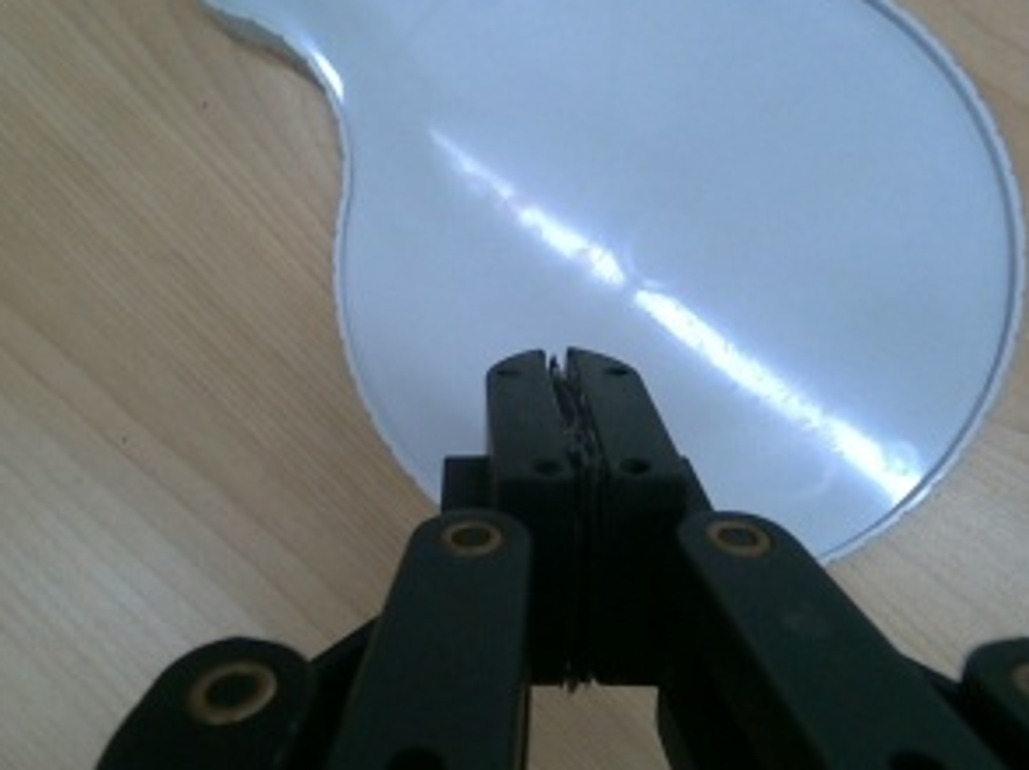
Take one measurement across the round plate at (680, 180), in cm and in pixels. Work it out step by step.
Real span ≈ 16.8 cm
Opposite edges: (341, 253), (1020, 253)
Span in the image = 1020 − 341 = 679 px
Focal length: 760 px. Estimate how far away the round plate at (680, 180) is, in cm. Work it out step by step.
Depth = focal length × real span / span in the image = 760 × 16.8 / 679 = 18.8 cm
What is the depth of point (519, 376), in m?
0.120
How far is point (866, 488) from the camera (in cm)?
17.9
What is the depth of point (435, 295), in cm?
19.8
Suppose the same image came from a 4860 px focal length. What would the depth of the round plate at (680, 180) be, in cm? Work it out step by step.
Depth = focal length × real span / span in the image = 4860 × 16.8 / 679 = 120.2 cm
